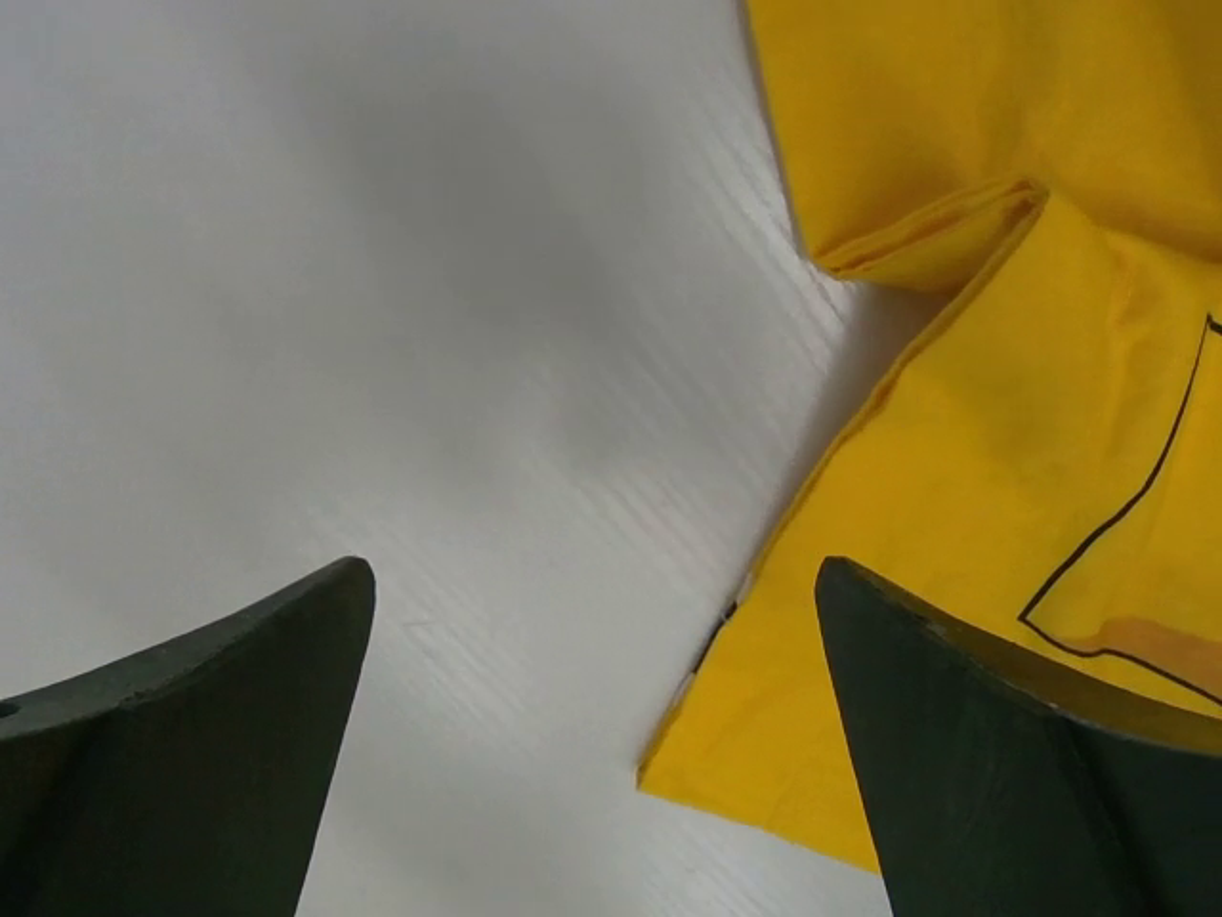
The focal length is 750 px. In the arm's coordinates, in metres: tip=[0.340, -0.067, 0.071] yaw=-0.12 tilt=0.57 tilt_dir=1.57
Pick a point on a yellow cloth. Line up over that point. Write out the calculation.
Yellow cloth: at (1012, 157)
Where the gripper would land: (610, 478)
Gap right in the image ≈ 0.091 m
Gap up in the image ≈ 0.080 m
Image right, in the arm's axes = (cos(yaw), sin(yaw)) = (cos(-0.12), sin(-0.12)) = (0.993, -0.120)
Image up, in the arm's axes = (-sin(yaw), cos(yaw)) = (0.120, 0.993)
Move = gap right · image right + gap up · image up = 0.091 · (0.993, -0.120) + 0.080 · (0.120, 0.993) = (0.100, 0.069) m
Goal = tip + move = (0.340, -0.067) + (0.100, 0.069) = (0.440, 0.002) m
Length of the move = √(0.100² + 0.069²) = 0.121 m
Lined up to begin with (within 0.02 m)? 0.121 ≥ 0.02, so no
